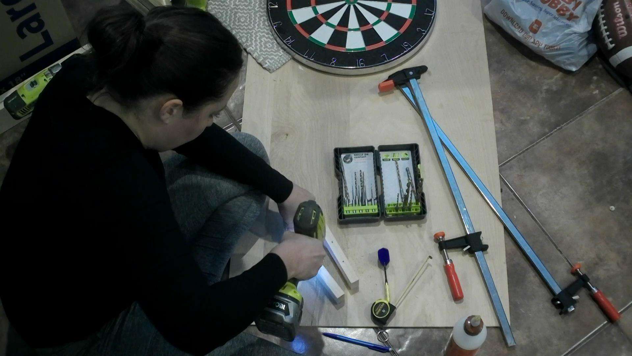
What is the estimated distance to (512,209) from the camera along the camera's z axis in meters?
1.85

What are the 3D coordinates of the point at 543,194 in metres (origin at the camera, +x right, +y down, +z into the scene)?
(0.79, 0.06, 1.88)

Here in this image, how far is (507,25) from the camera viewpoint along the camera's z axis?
2.11 metres

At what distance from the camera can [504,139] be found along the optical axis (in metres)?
1.97

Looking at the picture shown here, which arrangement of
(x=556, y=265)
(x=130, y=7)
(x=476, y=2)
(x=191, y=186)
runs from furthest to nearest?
(x=476, y=2)
(x=556, y=265)
(x=191, y=186)
(x=130, y=7)

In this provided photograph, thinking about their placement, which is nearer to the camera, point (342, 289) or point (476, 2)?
point (342, 289)

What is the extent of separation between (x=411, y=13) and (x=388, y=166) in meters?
0.67

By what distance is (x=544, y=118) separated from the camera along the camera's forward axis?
2.01m

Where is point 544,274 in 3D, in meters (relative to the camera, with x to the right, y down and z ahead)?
(0.72, 0.30, 1.71)

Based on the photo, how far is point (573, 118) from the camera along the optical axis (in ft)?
6.57

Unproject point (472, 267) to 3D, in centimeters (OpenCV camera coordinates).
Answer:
(49, 28, 172)

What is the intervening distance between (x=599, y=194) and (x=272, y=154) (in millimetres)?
1141

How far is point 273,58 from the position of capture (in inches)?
82.4

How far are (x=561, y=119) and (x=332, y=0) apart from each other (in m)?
0.97

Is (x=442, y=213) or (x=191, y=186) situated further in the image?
(x=442, y=213)

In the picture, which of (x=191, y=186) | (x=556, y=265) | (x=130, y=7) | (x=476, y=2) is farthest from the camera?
(x=476, y=2)

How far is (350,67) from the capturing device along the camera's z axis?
201 cm

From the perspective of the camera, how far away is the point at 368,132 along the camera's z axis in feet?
6.35

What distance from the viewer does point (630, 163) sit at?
1.92m

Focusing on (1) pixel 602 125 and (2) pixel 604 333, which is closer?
(2) pixel 604 333

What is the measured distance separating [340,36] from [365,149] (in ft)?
1.61

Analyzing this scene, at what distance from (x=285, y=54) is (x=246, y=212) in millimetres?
799

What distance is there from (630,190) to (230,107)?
4.76ft
